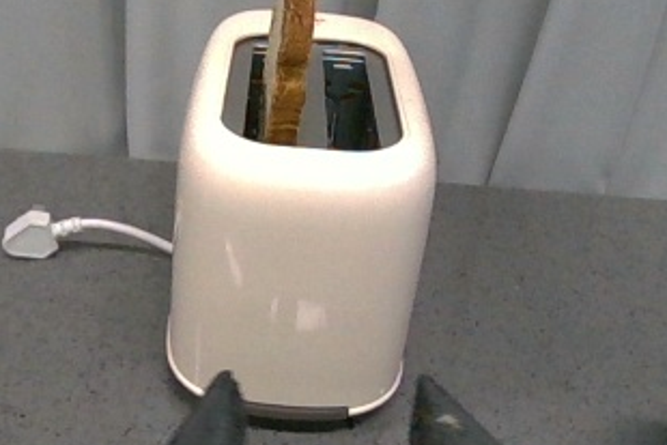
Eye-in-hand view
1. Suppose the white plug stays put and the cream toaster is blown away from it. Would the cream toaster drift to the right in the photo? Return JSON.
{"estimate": "yes"}
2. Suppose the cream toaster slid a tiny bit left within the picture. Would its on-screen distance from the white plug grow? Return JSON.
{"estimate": "no"}
